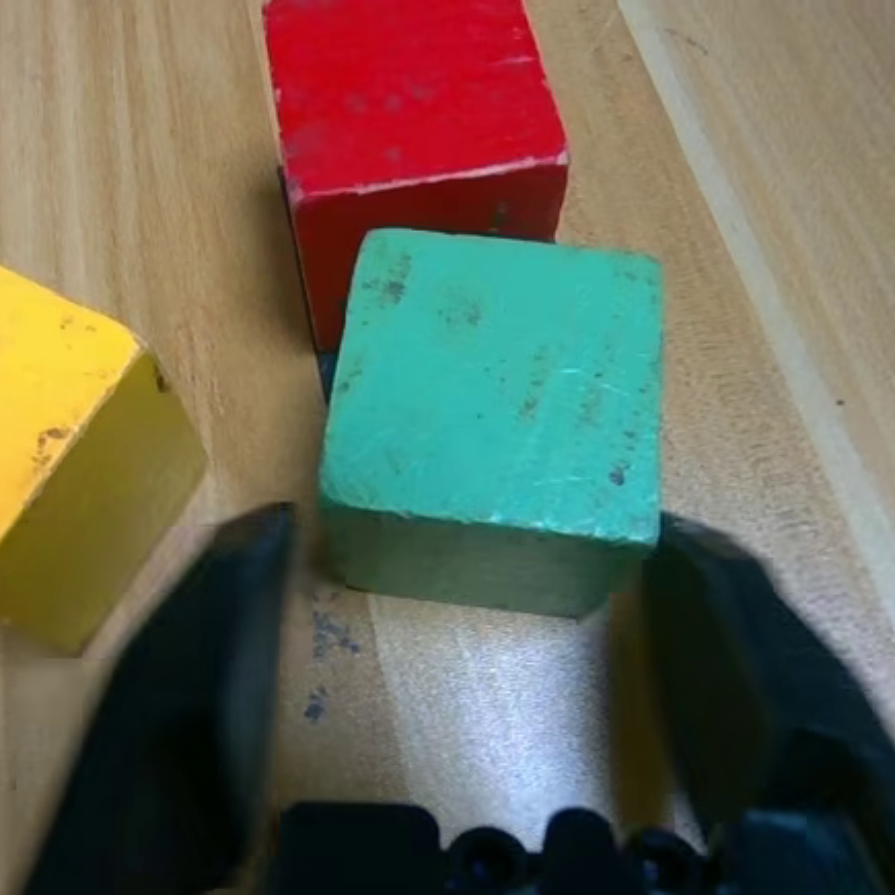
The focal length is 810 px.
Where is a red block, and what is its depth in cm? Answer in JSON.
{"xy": [418, 114], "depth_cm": 11.4}
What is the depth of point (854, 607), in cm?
12.8
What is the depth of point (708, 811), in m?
0.088
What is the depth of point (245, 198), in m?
0.159
